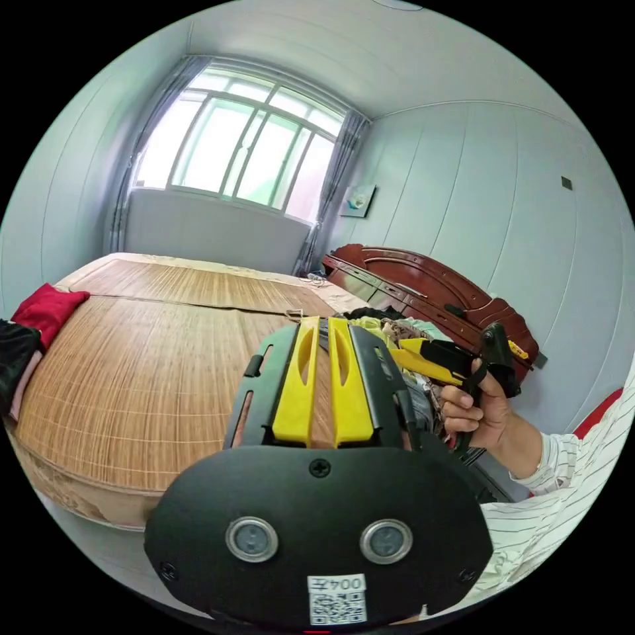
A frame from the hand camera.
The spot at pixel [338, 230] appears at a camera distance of 270 cm.
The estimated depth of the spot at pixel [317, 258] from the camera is 295 cm.
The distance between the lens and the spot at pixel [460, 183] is 117 cm.
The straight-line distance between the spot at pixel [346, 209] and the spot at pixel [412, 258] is 149 cm.
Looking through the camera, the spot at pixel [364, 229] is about 226 cm away.
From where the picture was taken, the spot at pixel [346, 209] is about 251 cm away.
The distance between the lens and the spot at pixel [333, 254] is 261 cm.
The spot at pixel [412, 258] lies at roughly 162 cm from the camera.
